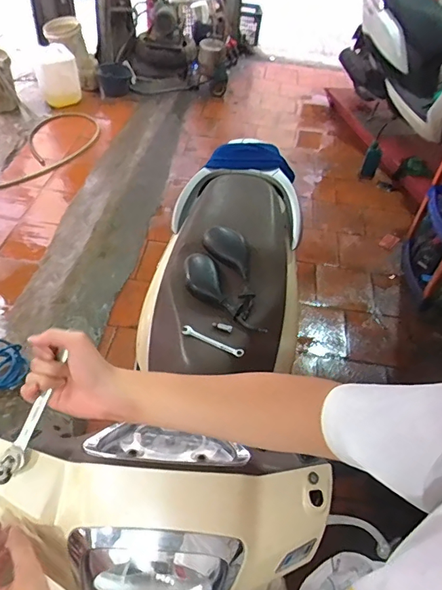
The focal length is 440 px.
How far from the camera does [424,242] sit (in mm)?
2181

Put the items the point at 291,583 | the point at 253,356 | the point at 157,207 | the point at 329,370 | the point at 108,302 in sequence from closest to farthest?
the point at 291,583
the point at 253,356
the point at 329,370
the point at 108,302
the point at 157,207

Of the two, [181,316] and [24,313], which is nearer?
[181,316]

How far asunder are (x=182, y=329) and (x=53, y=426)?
18.30 inches

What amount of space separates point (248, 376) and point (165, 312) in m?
0.628

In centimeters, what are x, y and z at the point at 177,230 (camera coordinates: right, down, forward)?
(-12.4, -18.5, 128.0)

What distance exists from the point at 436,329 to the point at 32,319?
1.724 meters

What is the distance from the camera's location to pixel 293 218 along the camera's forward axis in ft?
4.201

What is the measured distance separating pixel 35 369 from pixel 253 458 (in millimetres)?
288

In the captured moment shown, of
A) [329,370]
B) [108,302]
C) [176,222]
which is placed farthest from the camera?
[108,302]

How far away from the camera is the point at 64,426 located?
61.6 cm

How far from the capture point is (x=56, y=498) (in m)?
0.508

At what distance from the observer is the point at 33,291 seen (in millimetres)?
2085

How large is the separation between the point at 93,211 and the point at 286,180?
1416 millimetres

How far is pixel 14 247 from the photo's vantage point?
2430mm

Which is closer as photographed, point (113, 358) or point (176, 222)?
point (176, 222)

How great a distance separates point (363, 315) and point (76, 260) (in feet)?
4.574

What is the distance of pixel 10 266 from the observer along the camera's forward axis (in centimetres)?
217.8

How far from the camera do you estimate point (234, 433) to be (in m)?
0.518

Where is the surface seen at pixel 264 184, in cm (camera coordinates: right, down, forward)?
(12.8, -32.9, 131.4)

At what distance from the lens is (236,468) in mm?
519

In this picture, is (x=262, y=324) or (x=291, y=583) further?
(x=262, y=324)

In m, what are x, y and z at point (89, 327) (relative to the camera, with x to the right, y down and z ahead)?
(-0.579, 0.142, 1.946)
